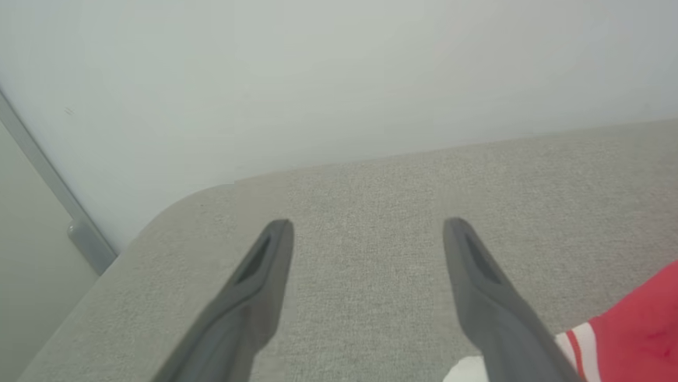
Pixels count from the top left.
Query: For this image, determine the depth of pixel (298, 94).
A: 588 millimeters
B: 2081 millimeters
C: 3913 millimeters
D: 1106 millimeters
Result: A
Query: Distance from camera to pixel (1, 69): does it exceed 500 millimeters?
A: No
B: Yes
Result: B
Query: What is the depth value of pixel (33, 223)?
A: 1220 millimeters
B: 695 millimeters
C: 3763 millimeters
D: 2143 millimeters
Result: B
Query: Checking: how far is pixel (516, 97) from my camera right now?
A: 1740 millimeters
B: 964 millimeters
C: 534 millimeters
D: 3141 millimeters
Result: C
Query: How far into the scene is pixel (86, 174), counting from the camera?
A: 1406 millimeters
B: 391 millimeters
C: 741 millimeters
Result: C
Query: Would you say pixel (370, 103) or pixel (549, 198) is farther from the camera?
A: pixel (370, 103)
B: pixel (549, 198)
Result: A
